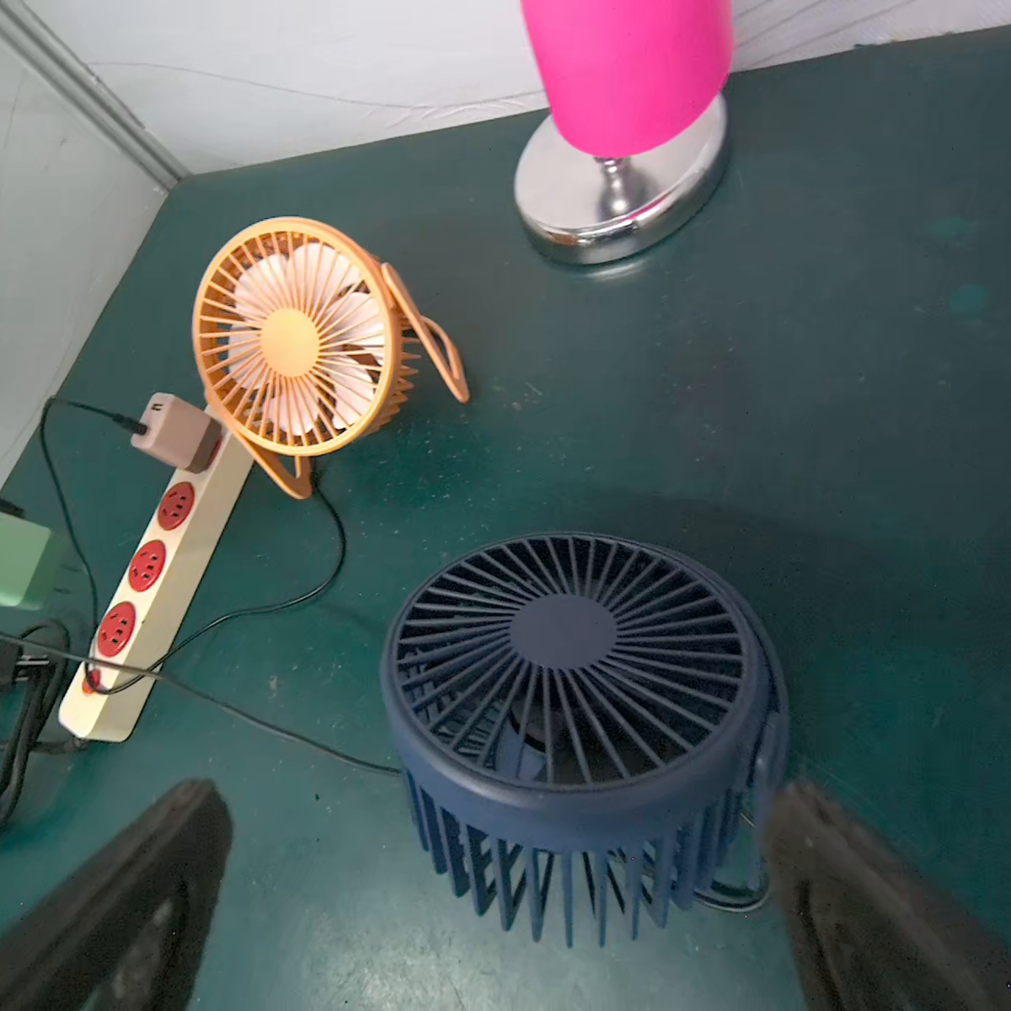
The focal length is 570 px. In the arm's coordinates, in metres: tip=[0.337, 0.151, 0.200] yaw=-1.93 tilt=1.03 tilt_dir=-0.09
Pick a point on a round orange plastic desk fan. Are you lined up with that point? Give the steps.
Round orange plastic desk fan: pixel (306, 324)
Where the gripper would land if it went straight down: (596, 825)
Error right in the picture ≈ -0.159 m
Error up in the picture ≈ 0.248 m
Picture right, in the arm's axes = (cos(yaw), sin(yaw)) = (cos(-1.93), sin(-1.93)) = (-0.352, -0.936)
Picture up, in the arm's axes = (-sin(yaw), cos(yaw)) = (0.936, -0.352)
Move = error right × picture right + error up × picture up = -0.159 × (-0.352, -0.936) + 0.248 × (0.936, -0.352) = (0.288, 0.062) m
New position = tip + move = (0.337, 0.151) + (0.288, 0.062) = (0.625, 0.213) m
Distance to move = √(0.288² + 0.062²) = 0.295 m
Lined up (within 0.02 m)? 0.295 ≥ 0.02, so no
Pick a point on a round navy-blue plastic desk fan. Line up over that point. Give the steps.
Round navy-blue plastic desk fan: pixel (586, 689)
Where the gripper would land if it went straight down: (596, 825)
Error right in the picture ≈ -0.003 m
Error up in the picture ≈ 0.036 m
Picture right, in the arm's axes = (cos(yaw), sin(yaw)) = (cos(-1.93), sin(-1.93)) = (-0.352, -0.936)
Picture up, in the arm's axes = (-sin(yaw), cos(yaw)) = (0.936, -0.352)
Move = error right × picture right + error up × picture up = -0.003 × (-0.352, -0.936) + 0.036 × (0.936, -0.352) = (0.035, -0.010) m
New position = tip + move = (0.337, 0.151) + (0.035, -0.010) = (0.372, 0.141) m
Distance to move = √(0.035² + (-0.010)²) = 0.036 m
Lined up already (within 0.02 m)? 0.036 ≥ 0.02, so no
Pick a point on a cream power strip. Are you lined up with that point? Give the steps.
Cream power strip: pixel (159, 584)
Where the gripper would land if it went straight down: (596, 825)
Error right in the picture ≈ -0.328 m
Error up in the picture ≈ 0.142 m
Picture right, in the arm's axes = (cos(yaw), sin(yaw)) = (cos(-1.93), sin(-1.93)) = (-0.352, -0.936)
Picture up, in the arm's axes = (-sin(yaw), cos(yaw)) = (0.936, -0.352)
Move = error right × picture right + error up × picture up = -0.328 × (-0.352, -0.936) + 0.142 × (0.936, -0.352) = (0.248, 0.257) m
New position = tip + move = (0.337, 0.151) + (0.248, 0.257) = (0.585, 0.408) m
Distance to move = √(0.248² + 0.257²) = 0.357 m
Lined up (within 0.02 m)? 0.357 ≥ 0.02, so no
